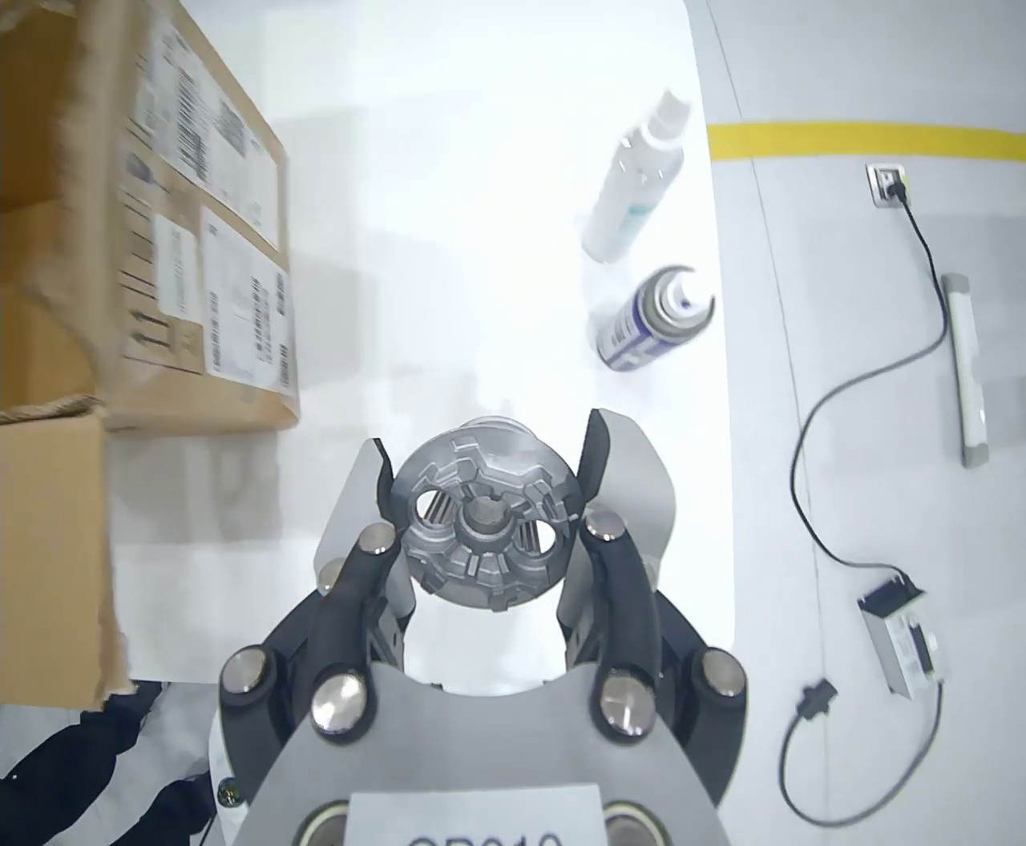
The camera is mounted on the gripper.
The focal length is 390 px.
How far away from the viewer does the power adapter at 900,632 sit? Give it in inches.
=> 30.3 in.
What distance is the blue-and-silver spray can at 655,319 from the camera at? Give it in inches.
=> 8.5 in or so.
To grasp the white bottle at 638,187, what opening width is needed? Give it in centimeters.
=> My estimate is 3.8 cm.
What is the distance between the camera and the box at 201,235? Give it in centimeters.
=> Approximately 21.5 cm.
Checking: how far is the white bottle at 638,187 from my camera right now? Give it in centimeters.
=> Approximately 21.9 cm.
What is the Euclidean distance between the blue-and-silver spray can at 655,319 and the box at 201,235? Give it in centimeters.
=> About 26.3 cm, straight-line.
